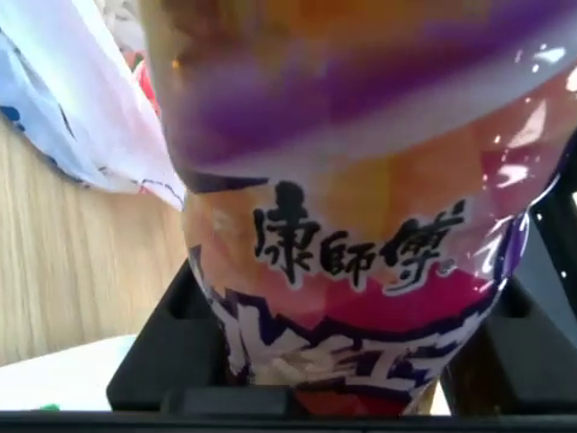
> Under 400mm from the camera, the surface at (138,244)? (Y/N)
Y
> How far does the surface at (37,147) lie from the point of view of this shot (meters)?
Roughly 0.202m from the viewpoint.
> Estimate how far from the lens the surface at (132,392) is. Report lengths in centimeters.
Around 6.8cm.
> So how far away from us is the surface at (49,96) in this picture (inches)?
Roughly 7.6in.
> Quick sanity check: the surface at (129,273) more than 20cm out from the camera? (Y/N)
Y
